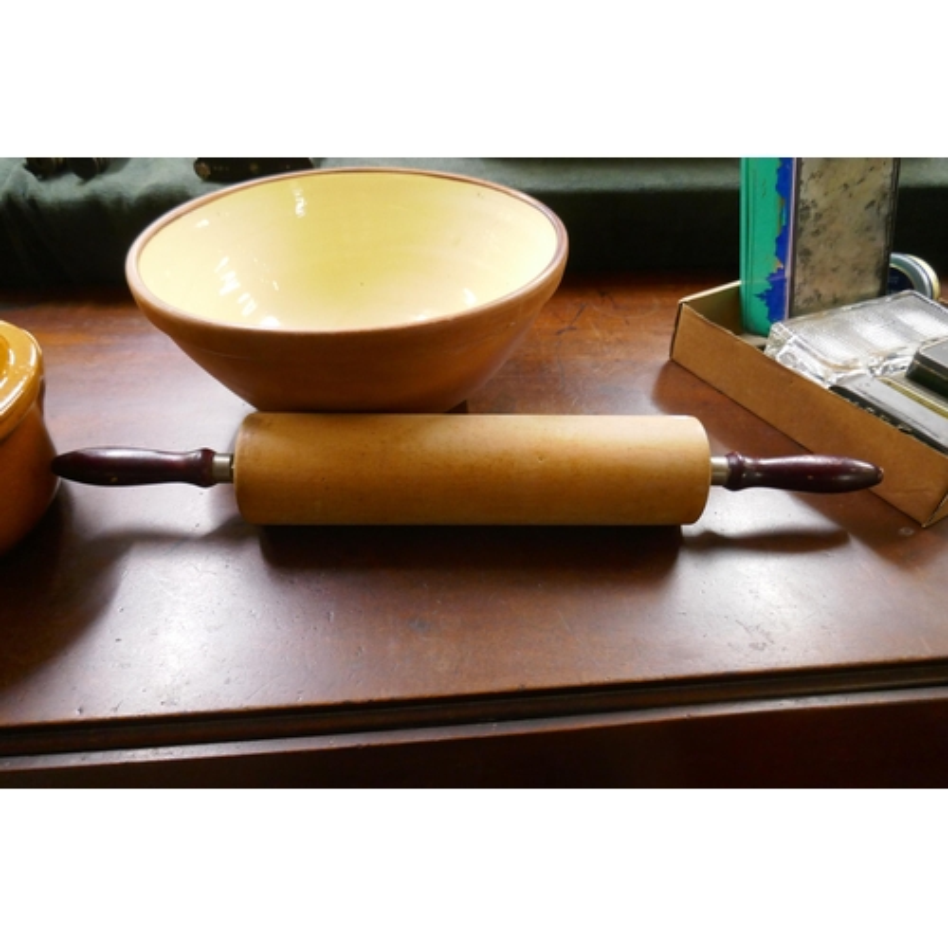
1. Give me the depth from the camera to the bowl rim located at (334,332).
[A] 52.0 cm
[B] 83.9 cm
[A]
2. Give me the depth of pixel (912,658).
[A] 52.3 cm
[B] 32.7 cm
[A]
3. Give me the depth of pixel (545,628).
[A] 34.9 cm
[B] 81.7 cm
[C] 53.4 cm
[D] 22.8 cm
[C]
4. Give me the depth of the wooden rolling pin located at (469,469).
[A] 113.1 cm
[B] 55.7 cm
[B]
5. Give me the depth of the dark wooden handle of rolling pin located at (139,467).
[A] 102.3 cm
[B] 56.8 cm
[B]
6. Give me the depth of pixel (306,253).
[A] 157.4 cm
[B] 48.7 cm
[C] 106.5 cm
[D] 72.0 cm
[D]
